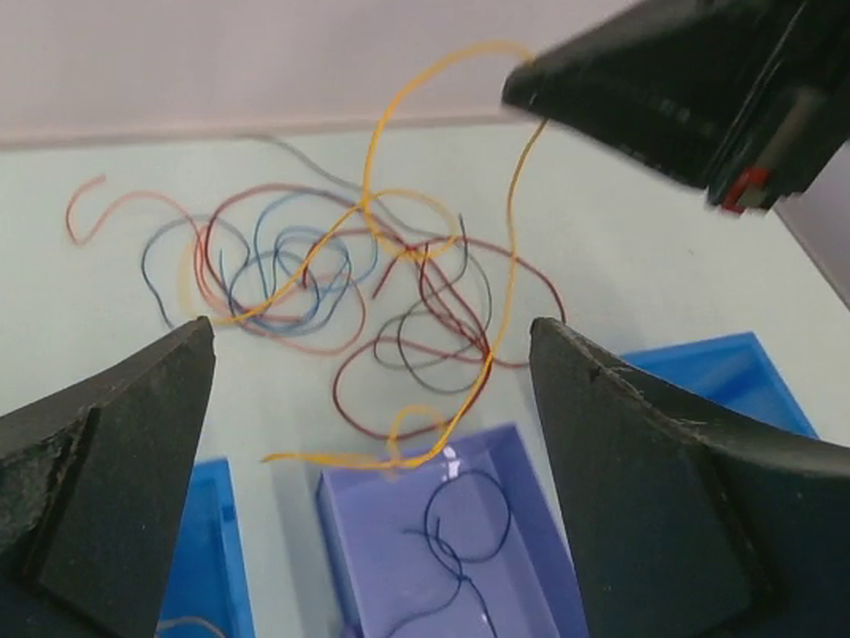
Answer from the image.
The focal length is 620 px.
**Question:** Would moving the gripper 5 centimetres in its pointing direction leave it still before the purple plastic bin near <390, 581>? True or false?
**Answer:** false

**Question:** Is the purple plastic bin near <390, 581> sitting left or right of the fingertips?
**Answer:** right

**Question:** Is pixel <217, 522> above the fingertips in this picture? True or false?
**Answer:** false

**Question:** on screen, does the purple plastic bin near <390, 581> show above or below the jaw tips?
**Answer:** below

